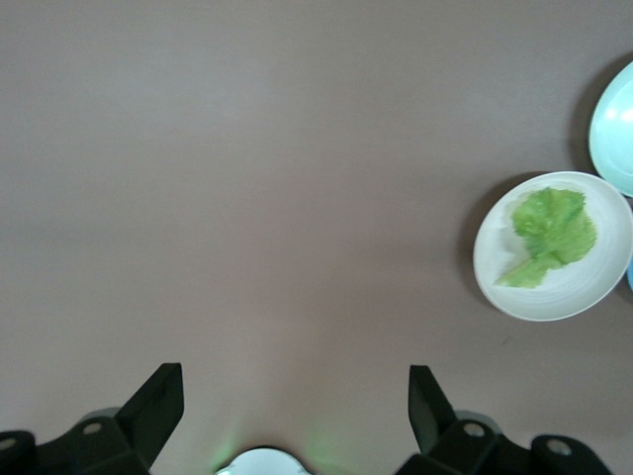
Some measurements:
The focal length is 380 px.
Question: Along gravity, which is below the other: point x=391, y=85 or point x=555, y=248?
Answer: point x=391, y=85

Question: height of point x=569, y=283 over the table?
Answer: 0.015 metres

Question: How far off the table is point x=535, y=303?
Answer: 0.019 metres

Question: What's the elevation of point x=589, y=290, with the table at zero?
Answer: 0.022 metres

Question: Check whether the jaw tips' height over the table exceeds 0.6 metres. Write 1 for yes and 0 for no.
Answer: 0

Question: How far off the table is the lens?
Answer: 0.554 metres

